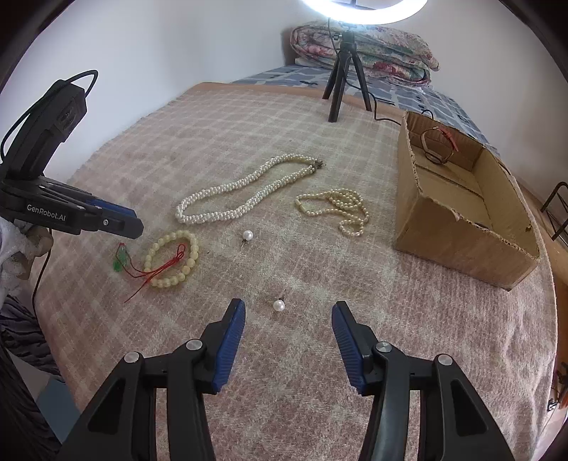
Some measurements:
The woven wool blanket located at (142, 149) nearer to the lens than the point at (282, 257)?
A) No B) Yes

A

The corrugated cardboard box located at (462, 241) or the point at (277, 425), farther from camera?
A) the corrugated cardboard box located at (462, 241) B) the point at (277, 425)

A

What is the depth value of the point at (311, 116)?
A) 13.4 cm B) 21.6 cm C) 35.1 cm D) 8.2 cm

C

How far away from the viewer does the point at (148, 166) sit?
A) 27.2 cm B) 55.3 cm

A

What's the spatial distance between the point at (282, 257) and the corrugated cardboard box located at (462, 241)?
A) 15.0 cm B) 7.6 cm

A

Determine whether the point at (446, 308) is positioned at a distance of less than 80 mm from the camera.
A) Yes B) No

B

